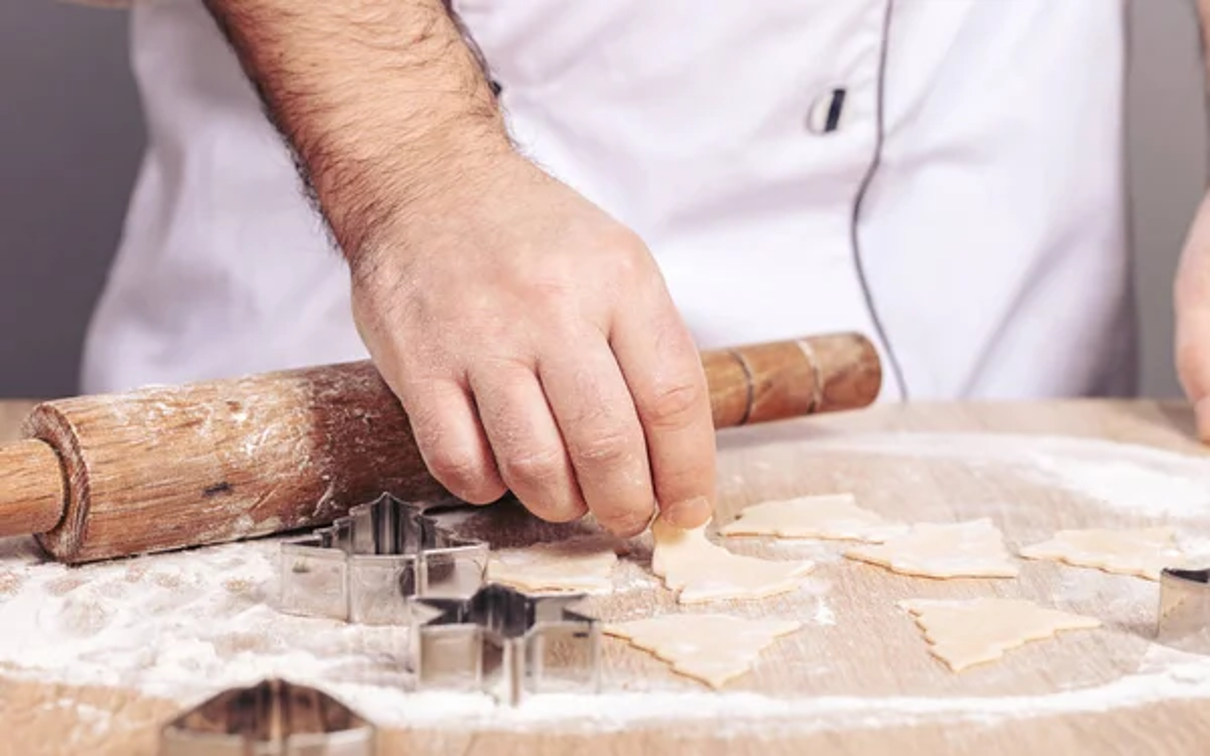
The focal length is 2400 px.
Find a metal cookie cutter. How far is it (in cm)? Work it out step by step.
Location: (378, 565)
Edges: (281, 577), (487, 549)
Size in the image = √((487 - 281)² + (577 - 549)²) = 208 px
Physical size ≈ 6.1 cm
Depth = focal length · physical size / size in the image = 2400 · 6.1 / 208 = 70.4 cm
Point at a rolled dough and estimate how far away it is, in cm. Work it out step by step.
Location: (987, 627)
Edges: (922, 630), (1100, 621)
Size in the image = √((1100 - 922)² + (630 - 621)²) = 178 px
Physical size ≈ 5.1 cm
Depth = focal length · physical size / size in the image = 2400 · 5.1 / 178 = 68.8 cm
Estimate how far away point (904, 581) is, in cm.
74.8
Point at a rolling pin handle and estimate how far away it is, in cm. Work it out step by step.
Location: (791, 378)
Edges: (710, 390), (880, 365)
Size in the image = √((880 - 710)² + (390 - 365)²) = 172 px
Physical size ≈ 6.5 cm
Depth = focal length · physical size / size in the image = 2400 · 6.5 / 172 = 90.7 cm
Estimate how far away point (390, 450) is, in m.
0.803
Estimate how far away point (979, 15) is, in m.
1.023
